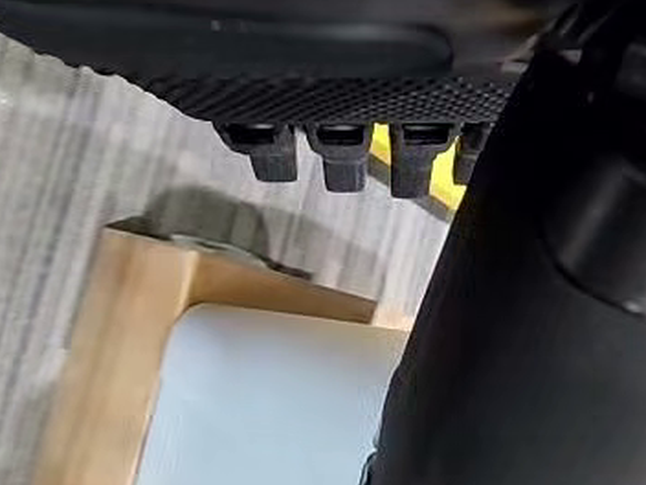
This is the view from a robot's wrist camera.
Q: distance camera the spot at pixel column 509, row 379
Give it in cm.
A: 7.1 cm
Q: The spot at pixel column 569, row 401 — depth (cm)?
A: 6.8 cm
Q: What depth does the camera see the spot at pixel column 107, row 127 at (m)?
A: 0.663 m
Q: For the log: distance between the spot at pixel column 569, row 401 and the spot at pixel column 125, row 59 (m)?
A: 0.068 m
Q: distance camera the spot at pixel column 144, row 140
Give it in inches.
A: 27.3 in
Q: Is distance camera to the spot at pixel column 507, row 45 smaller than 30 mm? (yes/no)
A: no
